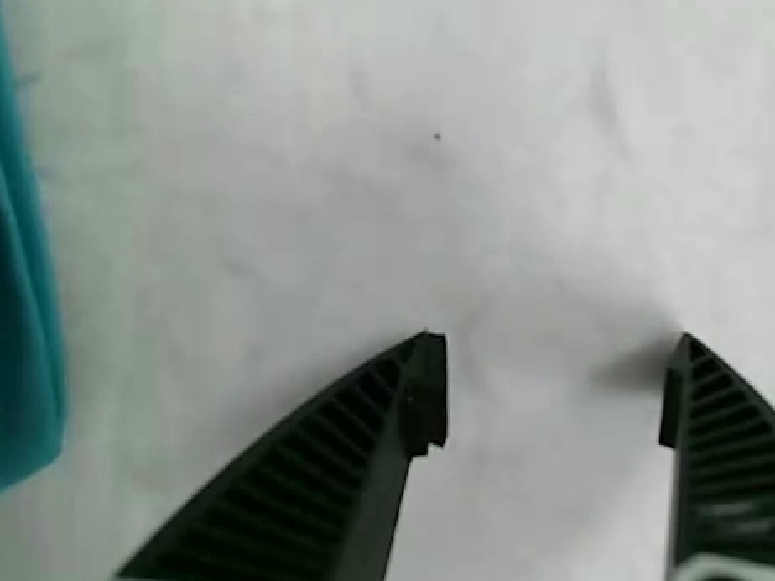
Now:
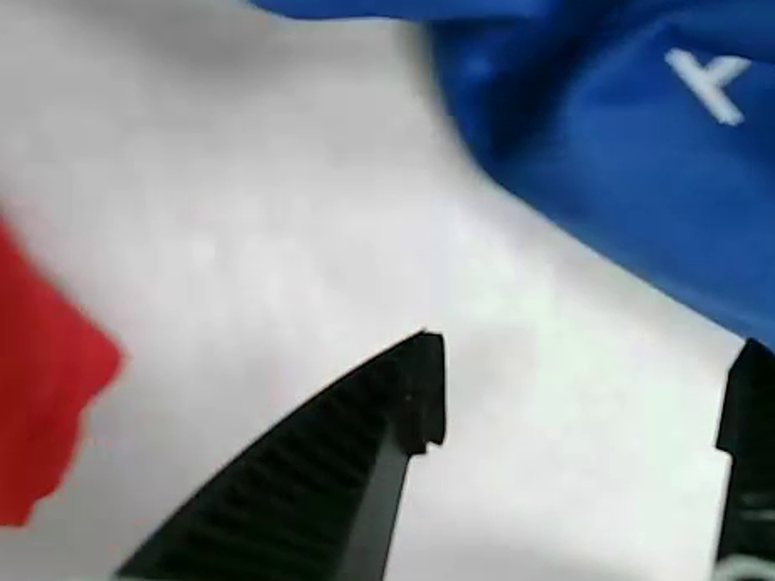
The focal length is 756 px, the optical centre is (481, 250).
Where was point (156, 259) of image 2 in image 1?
[68, 509]
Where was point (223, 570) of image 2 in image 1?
on the gripper
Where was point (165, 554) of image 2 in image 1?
on the gripper
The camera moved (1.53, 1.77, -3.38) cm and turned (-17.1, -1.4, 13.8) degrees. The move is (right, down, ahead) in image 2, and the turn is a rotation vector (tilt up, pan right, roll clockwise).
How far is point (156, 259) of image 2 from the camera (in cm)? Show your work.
Match in image 1: (68, 509)
Lens distortion: small
Without the rotation = (68, 509) rotated by (17.1, 1.4, -13.8) degrees = (161, 354)
Shift in y = 354 - 259 = 95 px
Pixels from centre = 354 - 250 = 104 px
Depth = (focal length * move down - pixels from centre * move ahead) / shift = (756 * 1.77 - 104 * (-3.38)) / 95 = (1338.12 - (-351.52)) / 95 = 1689.64 / 95 = 17.8 cm
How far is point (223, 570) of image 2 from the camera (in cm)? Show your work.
Match in image 1: it moves with the camera, so can't triangulate
Depth ~ 8.1 cm
